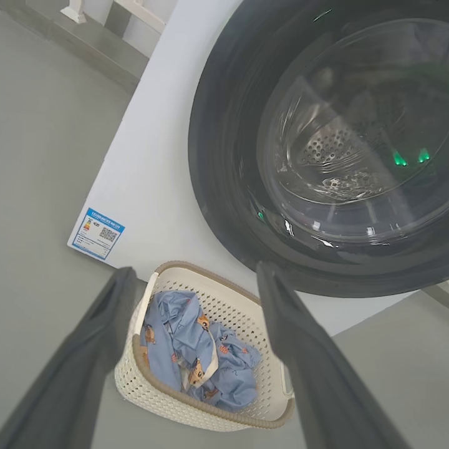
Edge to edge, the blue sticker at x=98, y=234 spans 2.5 inches.
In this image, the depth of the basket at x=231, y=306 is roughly 22.8 inches.
